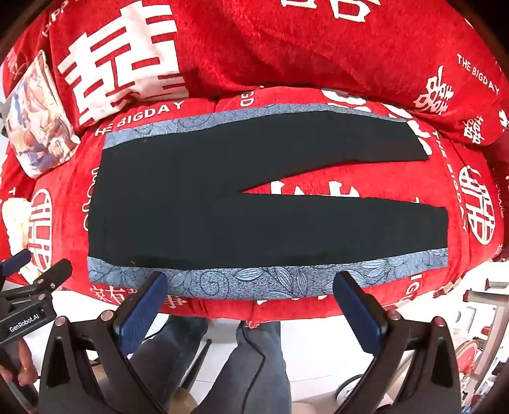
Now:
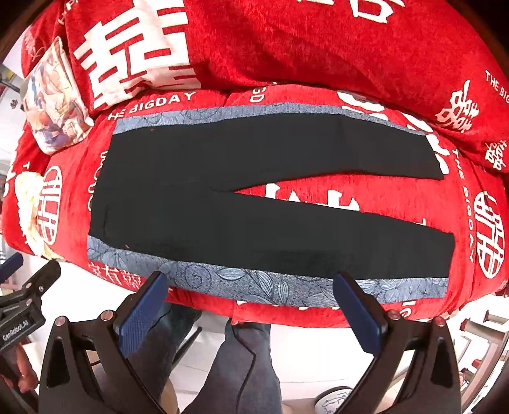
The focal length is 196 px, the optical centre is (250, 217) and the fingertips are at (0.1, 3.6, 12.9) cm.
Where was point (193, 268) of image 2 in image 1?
[208, 274]
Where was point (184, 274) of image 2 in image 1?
[200, 282]
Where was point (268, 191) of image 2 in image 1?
[273, 188]
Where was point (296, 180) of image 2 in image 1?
[298, 175]
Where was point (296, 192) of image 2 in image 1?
[300, 187]
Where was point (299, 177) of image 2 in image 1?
[300, 172]
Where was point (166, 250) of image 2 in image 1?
[176, 260]
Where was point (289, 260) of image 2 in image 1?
[300, 255]
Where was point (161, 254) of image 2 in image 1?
[172, 265]
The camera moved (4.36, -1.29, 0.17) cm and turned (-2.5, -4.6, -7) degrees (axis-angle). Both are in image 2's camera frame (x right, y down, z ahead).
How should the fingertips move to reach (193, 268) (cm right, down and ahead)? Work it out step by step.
Match in image 1: (208, 274)
Lens distortion: small
Corrected for the turn = (208, 274) rotated by (2.5, 4.6, 7) degrees = (219, 260)
Disparity in x = 219 - 193 = 26 px
Pixels from centre = 219 - 250 = -31 px
Depth = (focal length * move right - pixels from centre * move ahead) / disparity = (196 * 4.36 - (-31) * 0.17) / 26 = (854.56 - (-5.27)) / 26 = 859.83 / 26 = 33.1 cm
Right of the camera: about -10.1 cm
Down from the camera: about 9.1 cm
Offset = (right, down, depth) - fingertips = (-10.1, 9.1, 33.1) - (0.1, 3.6, 12.9) = (-10.2, 5.5, 20.2) cm
Would the fingertips close on that exact spot? no
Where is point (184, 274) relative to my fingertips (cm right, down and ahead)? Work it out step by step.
Match in image 1: (200, 282)
Lens distortion: small
Corrected for the turn = (200, 282) rotated by (2.5, 4.6, 7) degrees = (210, 266)
Disparity in x = 210 - 184 = 26 px
Pixels from centre = 210 - 250 = -40 px
Depth = (focal length * move right - pixels from centre * move ahead) / disparity = (196 * 4.36 - (-40) * 0.17) / 26 = (854.56 - (-6.8)) / 26 = 861.36 / 26 = 33.1 cm
Right of the camera: about -11.8 cm
Down from the camera: about 10.5 cm
Offset = (right, down, depth) - fingertips = (-11.8, 10.5, 33.1) - (0.1, 3.6, 12.9) = (-11.9, 6.9, 20.2) cm
Would the fingertips close on that exact spot? no
